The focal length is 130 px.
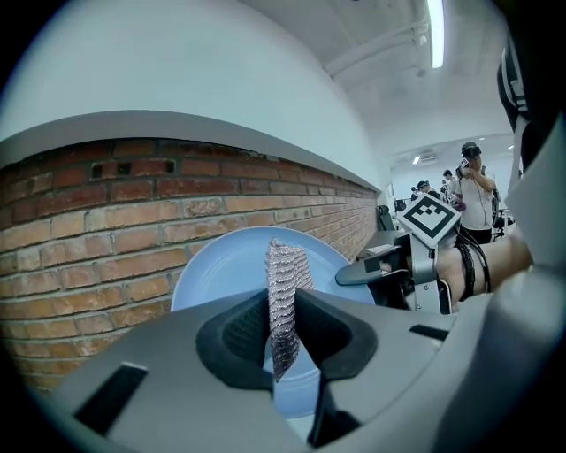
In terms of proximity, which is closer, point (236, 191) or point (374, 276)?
point (374, 276)

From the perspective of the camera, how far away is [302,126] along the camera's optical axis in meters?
0.409

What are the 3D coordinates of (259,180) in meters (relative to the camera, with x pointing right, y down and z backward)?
(-0.078, -0.156, -0.456)

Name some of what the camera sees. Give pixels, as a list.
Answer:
- scrubber (284, 296)
- plate (222, 274)

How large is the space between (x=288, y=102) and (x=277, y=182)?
29.9 centimetres

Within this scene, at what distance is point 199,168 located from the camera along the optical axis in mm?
319

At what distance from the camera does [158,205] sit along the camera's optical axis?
0.815 feet

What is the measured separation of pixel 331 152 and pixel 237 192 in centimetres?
47.2

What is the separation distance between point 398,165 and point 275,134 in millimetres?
4987

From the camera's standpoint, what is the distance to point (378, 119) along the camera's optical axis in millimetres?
1864

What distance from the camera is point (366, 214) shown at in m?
1.492

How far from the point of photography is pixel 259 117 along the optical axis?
0.944 feet

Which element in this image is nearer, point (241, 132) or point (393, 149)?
point (241, 132)

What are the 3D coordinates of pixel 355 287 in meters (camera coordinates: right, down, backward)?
(0.109, 0.094, -0.173)

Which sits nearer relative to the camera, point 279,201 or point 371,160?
point 279,201

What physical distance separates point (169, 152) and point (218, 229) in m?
0.250

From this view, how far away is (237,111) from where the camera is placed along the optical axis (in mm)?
245

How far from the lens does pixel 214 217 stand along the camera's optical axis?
0.344m
